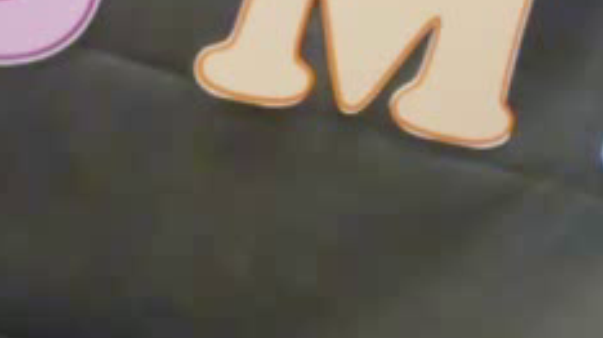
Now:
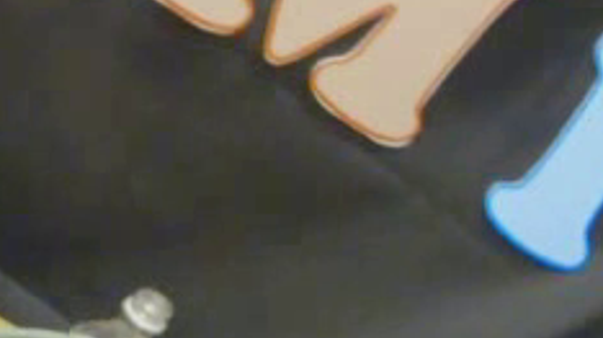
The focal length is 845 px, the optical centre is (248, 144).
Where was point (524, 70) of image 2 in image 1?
[585, 27]
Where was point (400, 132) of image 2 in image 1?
[496, 130]
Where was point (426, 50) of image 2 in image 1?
[485, 45]
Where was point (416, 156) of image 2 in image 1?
[520, 145]
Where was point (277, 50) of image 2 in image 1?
[349, 99]
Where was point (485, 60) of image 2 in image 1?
[544, 32]
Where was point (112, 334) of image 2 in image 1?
out of view
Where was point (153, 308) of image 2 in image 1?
out of view
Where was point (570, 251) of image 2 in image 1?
out of view
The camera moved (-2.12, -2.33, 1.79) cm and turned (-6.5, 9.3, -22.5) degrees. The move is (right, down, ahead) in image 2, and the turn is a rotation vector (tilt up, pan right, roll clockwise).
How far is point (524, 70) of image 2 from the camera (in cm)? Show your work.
In image 1: (585, 27)
Lens distortion: too large to triangulate
Depth ≈ 87.0 cm
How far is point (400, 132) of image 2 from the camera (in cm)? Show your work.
In image 1: (496, 130)
Lens distortion: too large to triangulate
Depth ≈ 86.3 cm
